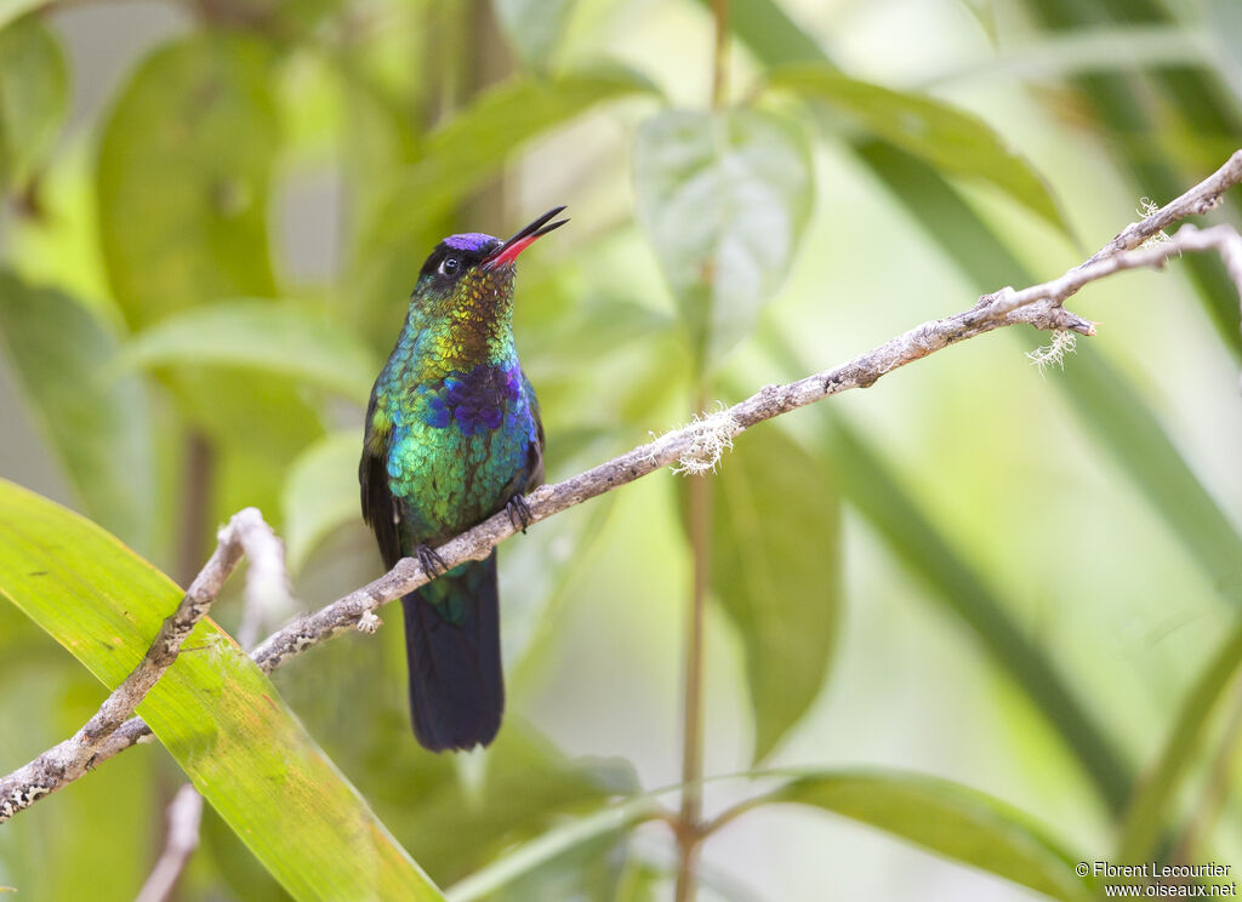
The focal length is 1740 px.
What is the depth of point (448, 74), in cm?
51.6
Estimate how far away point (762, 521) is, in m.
0.399
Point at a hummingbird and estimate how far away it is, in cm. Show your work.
Pixel: (455, 474)
Opposite edges: (440, 749), (466, 235)
Span in pixels = √((466 − 440)² + (749 − 235)²) = 515 px
Real span ≈ 10.2 cm
Distance = focal length × real span ÷ span in pixels = 1740 × 10.2 ÷ 515 = 34.5 cm
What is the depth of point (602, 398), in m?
0.515
